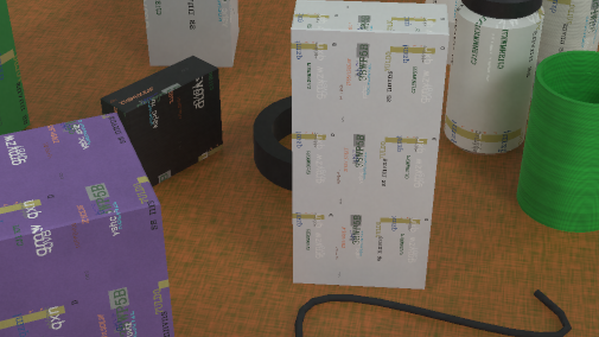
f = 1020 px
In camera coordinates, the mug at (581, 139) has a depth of 65.1 cm.
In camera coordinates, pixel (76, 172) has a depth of 38.8 cm.
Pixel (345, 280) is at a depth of 64.5 cm.
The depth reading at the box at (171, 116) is 72.2 cm.
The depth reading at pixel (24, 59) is 89.3 cm.
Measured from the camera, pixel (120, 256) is 37.9 cm away.
